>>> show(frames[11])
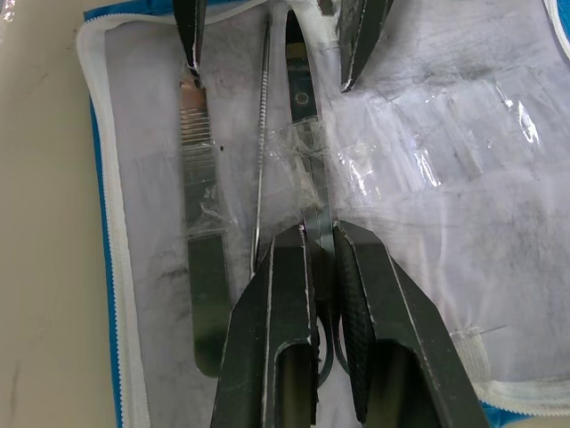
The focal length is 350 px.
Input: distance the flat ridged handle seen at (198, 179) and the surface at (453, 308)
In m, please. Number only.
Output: 0.085
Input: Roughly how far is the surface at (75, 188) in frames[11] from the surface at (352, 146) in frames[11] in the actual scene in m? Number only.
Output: 0.088
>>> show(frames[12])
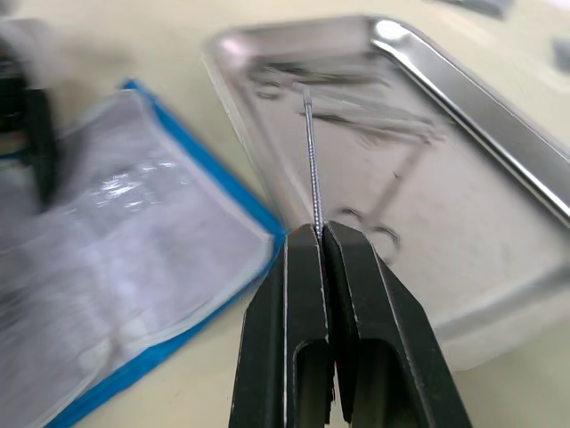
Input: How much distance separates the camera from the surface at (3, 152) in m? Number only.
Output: 0.205
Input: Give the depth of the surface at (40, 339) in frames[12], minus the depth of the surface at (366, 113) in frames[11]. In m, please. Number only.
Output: 0.030
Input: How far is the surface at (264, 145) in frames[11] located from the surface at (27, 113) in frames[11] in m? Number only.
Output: 0.080
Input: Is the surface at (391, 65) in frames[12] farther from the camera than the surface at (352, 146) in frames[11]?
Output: yes
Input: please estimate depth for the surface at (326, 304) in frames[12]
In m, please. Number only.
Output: 0.062
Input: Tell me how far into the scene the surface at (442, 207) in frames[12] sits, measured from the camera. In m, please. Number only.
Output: 0.230
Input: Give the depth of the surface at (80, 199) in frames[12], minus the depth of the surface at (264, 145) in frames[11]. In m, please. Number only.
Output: 0.084
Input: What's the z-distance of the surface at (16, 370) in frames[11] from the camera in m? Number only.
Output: 0.093
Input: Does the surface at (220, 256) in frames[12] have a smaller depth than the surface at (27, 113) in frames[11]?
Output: no
